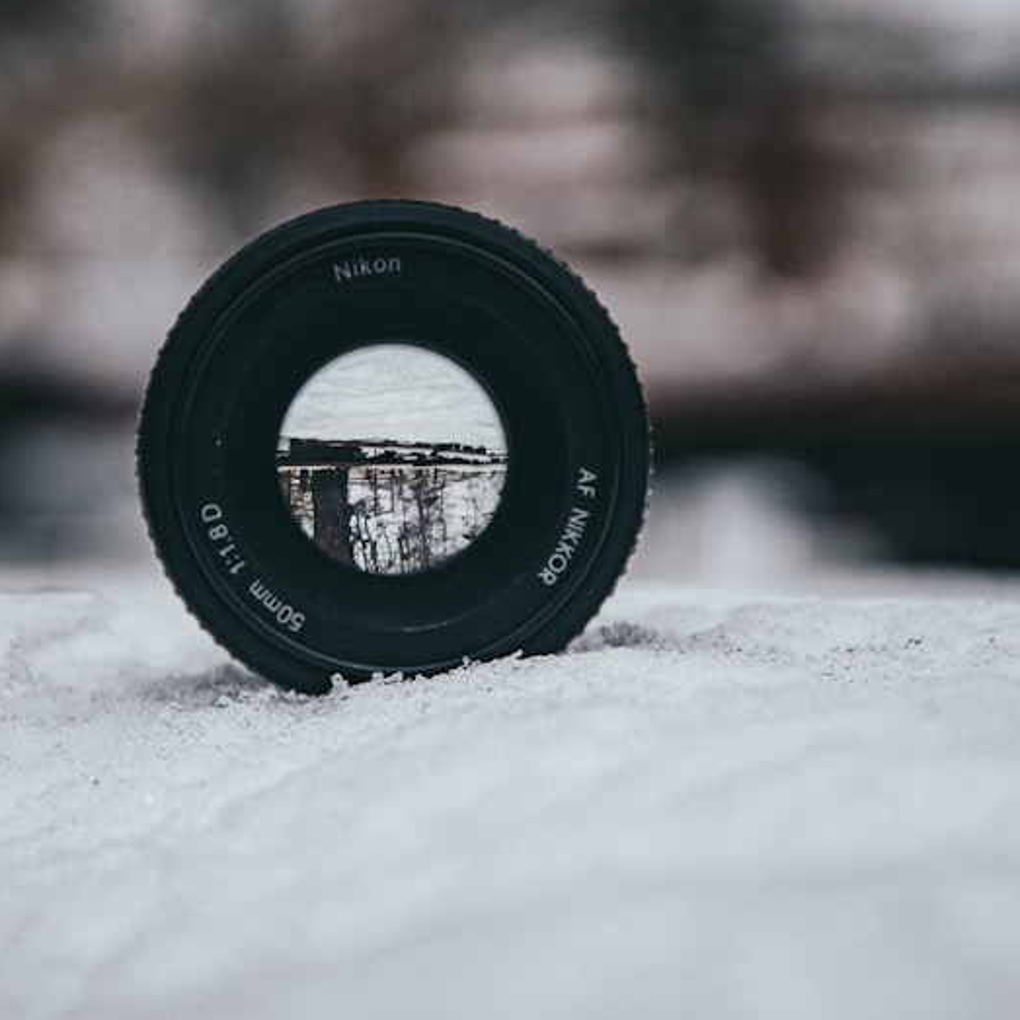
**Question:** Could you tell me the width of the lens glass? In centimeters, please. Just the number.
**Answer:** 3

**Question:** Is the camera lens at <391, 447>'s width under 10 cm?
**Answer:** yes

